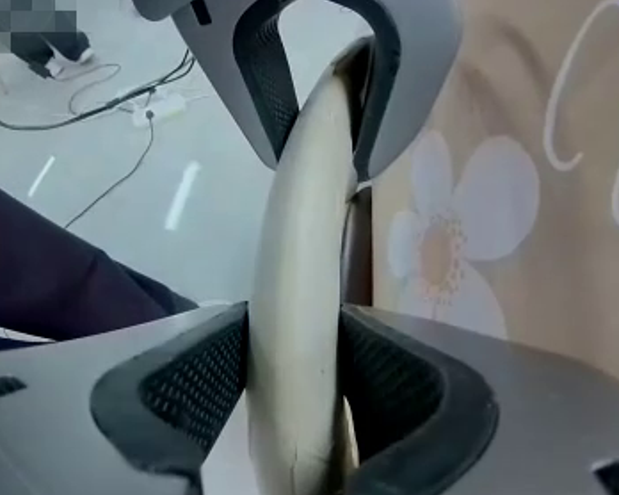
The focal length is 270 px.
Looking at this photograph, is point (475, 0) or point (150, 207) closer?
point (475, 0)

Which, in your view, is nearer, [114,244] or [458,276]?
[458,276]

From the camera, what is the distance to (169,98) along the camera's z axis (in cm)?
89.5

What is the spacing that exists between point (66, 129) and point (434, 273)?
147.0 cm

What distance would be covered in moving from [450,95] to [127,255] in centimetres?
91.6

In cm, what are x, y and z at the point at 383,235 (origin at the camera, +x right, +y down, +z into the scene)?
(7.0, -1.0, 25.3)

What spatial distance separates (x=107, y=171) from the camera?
82.2cm

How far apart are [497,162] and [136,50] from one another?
1.620m

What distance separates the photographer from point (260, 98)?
0.345 feet

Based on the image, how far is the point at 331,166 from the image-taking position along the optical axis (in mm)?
105

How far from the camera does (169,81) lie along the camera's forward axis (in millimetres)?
920

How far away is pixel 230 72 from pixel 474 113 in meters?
0.127

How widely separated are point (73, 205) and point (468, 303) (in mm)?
1169

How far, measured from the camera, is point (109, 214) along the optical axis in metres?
0.786

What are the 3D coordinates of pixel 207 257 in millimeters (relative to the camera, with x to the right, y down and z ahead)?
(-298, 36, 769)

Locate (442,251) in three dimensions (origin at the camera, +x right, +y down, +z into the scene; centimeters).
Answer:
(8.5, 0.5, 16.6)

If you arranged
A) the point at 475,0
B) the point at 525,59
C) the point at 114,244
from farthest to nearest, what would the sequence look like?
1. the point at 114,244
2. the point at 475,0
3. the point at 525,59

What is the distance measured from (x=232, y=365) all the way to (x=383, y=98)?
0.110 meters

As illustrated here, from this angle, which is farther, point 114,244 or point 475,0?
point 114,244

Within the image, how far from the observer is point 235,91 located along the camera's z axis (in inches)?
4.02

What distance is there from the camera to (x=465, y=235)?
0.143 meters

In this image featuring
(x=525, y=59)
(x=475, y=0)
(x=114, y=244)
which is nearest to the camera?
(x=525, y=59)

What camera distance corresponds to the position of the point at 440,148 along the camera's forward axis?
0.161 metres
